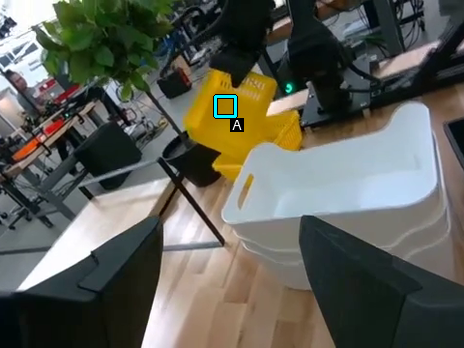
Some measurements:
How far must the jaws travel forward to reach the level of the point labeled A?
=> roughly 433 mm
